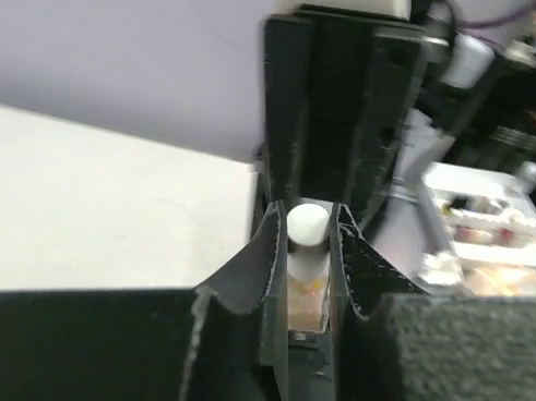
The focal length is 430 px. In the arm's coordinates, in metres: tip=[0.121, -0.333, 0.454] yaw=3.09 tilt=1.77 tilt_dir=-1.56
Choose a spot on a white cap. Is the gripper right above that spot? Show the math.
White cap: pixel (306, 222)
Going straight down, the gripper lands at: (312, 212)
Gap right in the image ≈ -0.004 m
Gap up in the image ≈ -0.008 m
Image right, in the arm's axes = (cos(yaw), sin(yaw)) = (cos(3.09), sin(3.09)) = (-0.999, 0.052)
Image up, in the arm's axes = (-sin(yaw), cos(yaw)) = (-0.052, -0.999)
Move = gap right · image right + gap up · image up = -0.004 · (-0.999, 0.052) + (-0.008) · (-0.052, -0.999) = (0.004, 0.008) m
New position = tip + move = (0.121, -0.333) + (0.004, 0.008) = (0.125, -0.325) m
Distance to move = √(0.004² + 0.008²) = 0.009 m
Lined up (within 0.02 m)? 0.009 < 0.02, so yes
